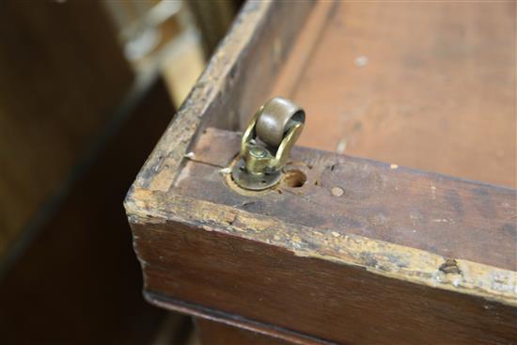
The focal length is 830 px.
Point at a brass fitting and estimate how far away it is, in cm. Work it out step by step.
Pixel: (268, 144)
Edges: (245, 188), (289, 101)
Size in pixels = sqrt((289 - 245)^2 + (188 - 101)^2) = 97 px
Actual size: about 4.6 cm
Depth = focal length * actual size / size in pixels = 830 * 4.6 / 97 = 39.4 cm
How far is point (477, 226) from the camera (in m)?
0.366
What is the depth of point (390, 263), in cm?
35.2
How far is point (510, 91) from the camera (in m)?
0.514
